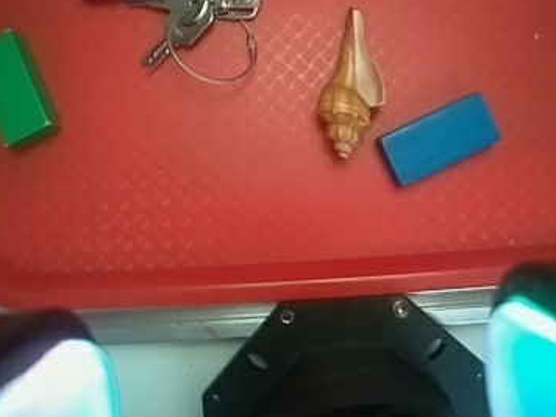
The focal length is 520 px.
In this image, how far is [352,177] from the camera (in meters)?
0.292

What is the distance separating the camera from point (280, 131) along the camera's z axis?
0.293 m

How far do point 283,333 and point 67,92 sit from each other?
183 millimetres

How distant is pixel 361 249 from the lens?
0.961 feet

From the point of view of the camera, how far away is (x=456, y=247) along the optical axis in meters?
0.291

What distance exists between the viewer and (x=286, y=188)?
0.294 metres

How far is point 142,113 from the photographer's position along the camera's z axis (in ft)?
0.972

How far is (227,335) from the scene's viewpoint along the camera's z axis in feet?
0.982

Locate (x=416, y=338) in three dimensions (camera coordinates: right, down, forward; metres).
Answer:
(0.072, 0.068, 0.270)

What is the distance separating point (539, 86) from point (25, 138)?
0.972 feet

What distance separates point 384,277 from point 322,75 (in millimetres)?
118

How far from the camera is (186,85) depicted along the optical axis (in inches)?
11.61

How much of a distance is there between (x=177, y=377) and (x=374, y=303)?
11.9 centimetres

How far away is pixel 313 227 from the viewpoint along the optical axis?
29.4 cm

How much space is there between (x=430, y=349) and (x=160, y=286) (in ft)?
0.482

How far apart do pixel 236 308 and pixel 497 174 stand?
0.168m

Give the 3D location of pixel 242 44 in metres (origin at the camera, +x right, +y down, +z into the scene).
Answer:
(-0.021, -0.095, 0.293)

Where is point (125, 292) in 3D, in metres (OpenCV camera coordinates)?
(-0.082, 0.046, 0.287)
